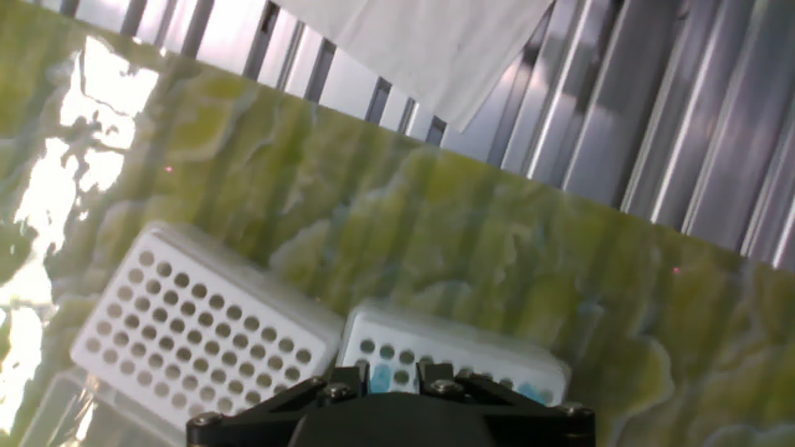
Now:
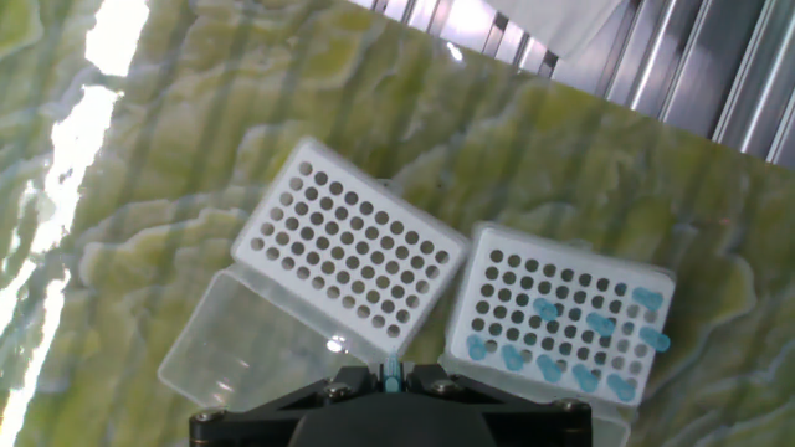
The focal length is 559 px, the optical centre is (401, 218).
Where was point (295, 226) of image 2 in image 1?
[135, 324]
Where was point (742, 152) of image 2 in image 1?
[652, 221]
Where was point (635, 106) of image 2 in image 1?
[532, 172]
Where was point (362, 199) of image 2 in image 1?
[211, 292]
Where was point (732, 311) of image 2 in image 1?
[649, 397]
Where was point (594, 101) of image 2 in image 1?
[487, 169]
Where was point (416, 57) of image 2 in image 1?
[294, 125]
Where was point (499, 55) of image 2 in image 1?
[384, 121]
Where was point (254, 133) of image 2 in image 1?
[115, 210]
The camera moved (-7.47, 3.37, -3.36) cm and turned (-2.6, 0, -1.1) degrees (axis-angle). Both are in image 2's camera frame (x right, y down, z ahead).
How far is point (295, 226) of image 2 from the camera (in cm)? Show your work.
In image 1: (135, 324)
Lens distortion: small
Corrected for the turn = (135, 324) rotated by (2.6, 0, 1.1) degrees = (135, 293)
Shift in x = 135 - 295 = -160 px
Pixels from centre = 135 - 401 = -266 px
Depth = (focal length * move right - pixels from centre * move ahead) / shift = (559 * (-7.47) - (-266) * (-3.36)) / (-160) = (-4175.73 - 893.76) / (-160) = -5069.49 / (-160) = 31.7 cm
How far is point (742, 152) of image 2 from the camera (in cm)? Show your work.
In image 1: (652, 221)
Lens distortion: small
Corrected for the turn = (652, 221) rotated by (2.6, 0, 1.1) degrees = (652, 200)
Shift in x = 652 - 742 = -90 px
Pixels from centre = 652 - 401 = 251 px
Depth = (focal length * move right - pixels from centre * move ahead) / shift = (559 * (-7.47) - 251 * (-3.36)) / (-90) = (-4175.73 - (-843.36)) / (-90) = -3332.37 / (-90) = 37.0 cm
